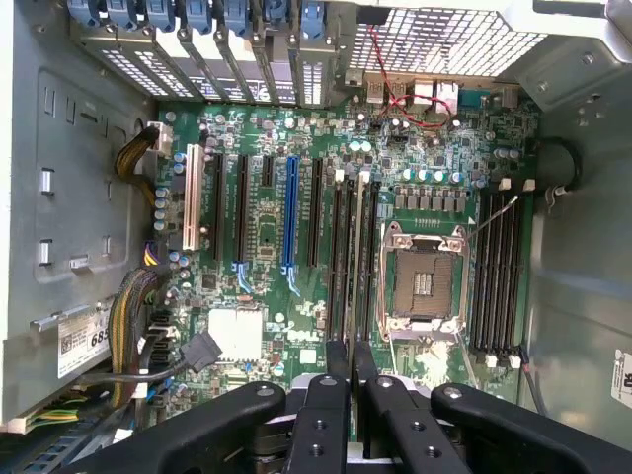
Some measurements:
How far away from the viewer does the spot at [440, 216] sit (inches)? Answer in JSON. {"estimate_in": 13.0}
How far away from the viewer does the CPU socket near [425, 276] sit (inches)? Answer in JSON. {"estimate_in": 13.0}
How far away from the viewer does the spot at [100, 351] sit (inches)? Answer in JSON. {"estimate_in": 10.6}
How far away from the viewer does the spot at [360, 313] sit (inches)? Answer in JSON. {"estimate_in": 13.0}
How far away from the viewer does the blue socket near [290, 212] sit (inches)? Answer in JSON. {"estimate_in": 12.5}
How far away from the viewer does the spot at [613, 354] sit (inches)? Answer in JSON. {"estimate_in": 9.7}
